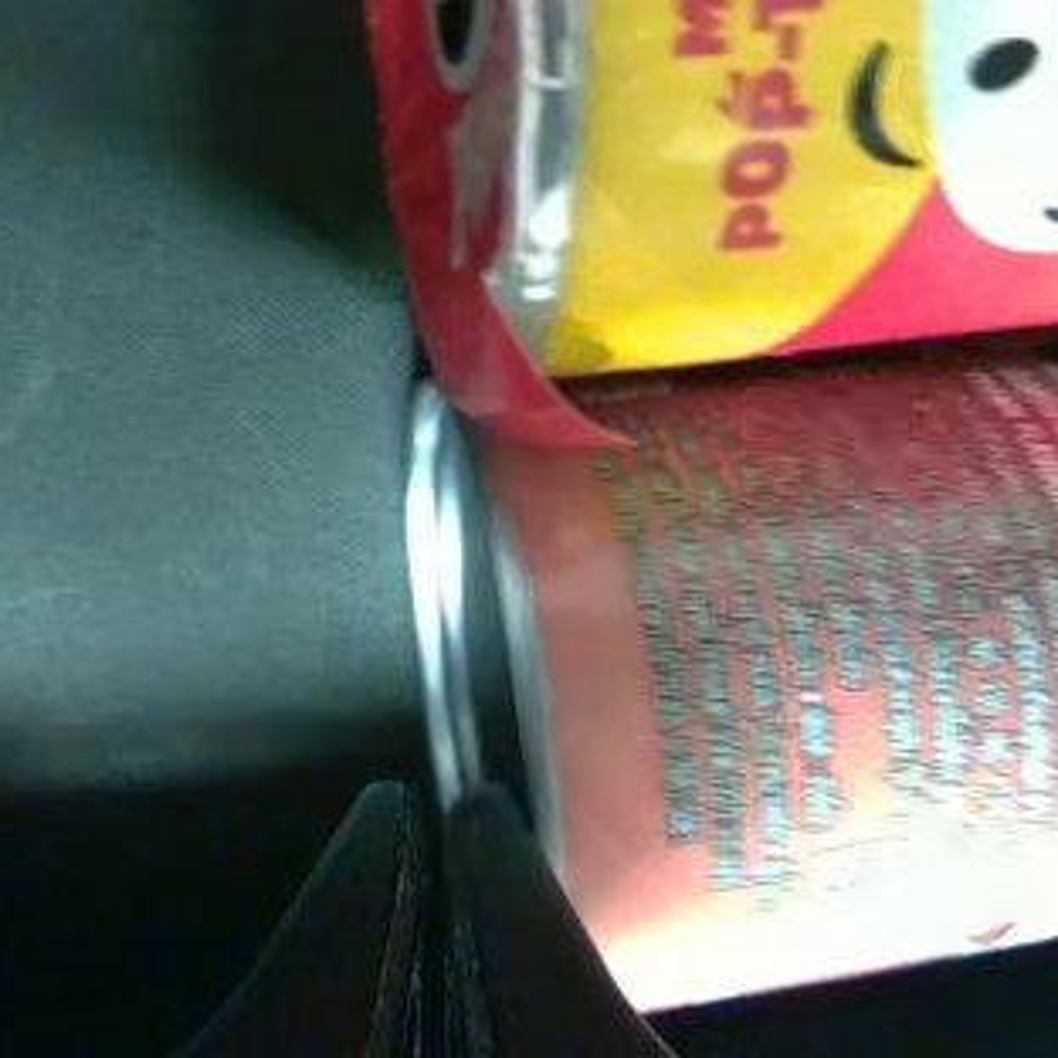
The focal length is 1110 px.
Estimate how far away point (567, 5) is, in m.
0.066
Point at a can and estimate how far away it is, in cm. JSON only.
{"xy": [951, 662], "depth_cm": 8.9}
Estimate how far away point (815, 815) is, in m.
0.087
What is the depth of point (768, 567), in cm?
8.9
